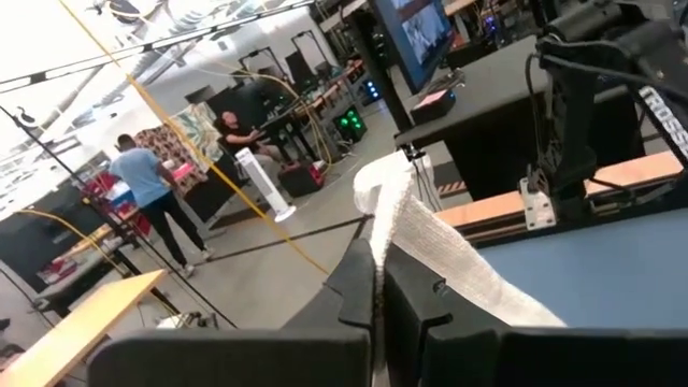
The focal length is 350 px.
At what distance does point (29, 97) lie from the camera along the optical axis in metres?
3.683

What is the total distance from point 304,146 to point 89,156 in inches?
103.78

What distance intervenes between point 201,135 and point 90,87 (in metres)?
1.336

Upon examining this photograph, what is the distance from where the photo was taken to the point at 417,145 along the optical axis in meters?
1.155

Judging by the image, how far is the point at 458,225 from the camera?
2.781ft

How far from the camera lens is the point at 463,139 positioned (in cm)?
112.8

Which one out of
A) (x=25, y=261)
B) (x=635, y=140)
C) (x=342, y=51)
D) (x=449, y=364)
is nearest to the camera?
(x=449, y=364)

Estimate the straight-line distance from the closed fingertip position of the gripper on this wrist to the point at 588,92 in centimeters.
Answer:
47.0

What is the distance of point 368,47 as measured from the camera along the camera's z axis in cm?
108.6

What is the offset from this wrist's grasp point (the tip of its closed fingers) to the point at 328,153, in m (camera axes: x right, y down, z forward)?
(-0.280, -0.683, 5.045)

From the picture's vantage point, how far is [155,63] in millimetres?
4574

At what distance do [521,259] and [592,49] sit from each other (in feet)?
1.342

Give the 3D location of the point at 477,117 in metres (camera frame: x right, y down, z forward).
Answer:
(0.380, -0.233, 1.005)

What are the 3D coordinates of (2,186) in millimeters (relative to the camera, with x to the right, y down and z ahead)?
(-3306, -113, 3314)

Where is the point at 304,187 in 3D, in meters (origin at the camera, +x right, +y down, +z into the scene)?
(-0.596, -0.151, 4.969)

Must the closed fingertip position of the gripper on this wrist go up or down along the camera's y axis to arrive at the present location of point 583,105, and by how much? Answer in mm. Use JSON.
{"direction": "up", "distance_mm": 141}

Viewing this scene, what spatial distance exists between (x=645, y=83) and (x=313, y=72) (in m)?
5.193

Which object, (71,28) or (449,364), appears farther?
(71,28)

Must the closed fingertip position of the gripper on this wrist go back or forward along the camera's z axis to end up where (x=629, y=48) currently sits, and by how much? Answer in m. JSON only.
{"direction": "forward", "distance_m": 0.230}

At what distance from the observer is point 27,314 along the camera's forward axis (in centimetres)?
284.5

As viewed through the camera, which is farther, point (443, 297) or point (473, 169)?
point (473, 169)

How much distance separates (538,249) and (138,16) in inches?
209.64

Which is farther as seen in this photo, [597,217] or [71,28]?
[71,28]

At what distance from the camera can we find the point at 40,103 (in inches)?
147.92

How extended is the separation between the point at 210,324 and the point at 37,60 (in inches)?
128.38

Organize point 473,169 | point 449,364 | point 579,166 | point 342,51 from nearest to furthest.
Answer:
point 449,364
point 579,166
point 473,169
point 342,51

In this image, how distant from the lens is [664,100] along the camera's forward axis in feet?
1.051
